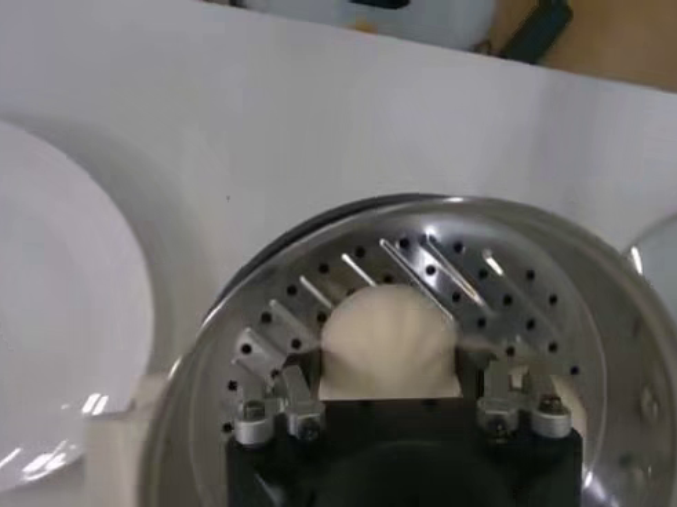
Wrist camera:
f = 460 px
**Question:** Find a steamed baozi. Give the pixel, then the depth in mm.
**Answer:** (388,338), 228mm

